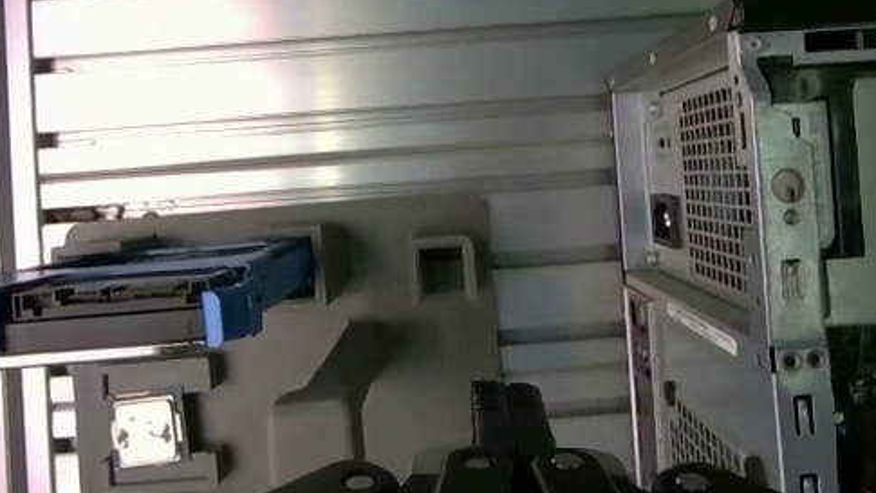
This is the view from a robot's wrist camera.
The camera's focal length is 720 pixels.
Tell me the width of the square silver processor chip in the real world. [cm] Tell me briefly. To grasp the square silver processor chip, the gripper must open about 3.4 centimetres.
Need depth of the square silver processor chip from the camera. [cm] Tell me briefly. The distance between the lens and the square silver processor chip is 34.8 centimetres.
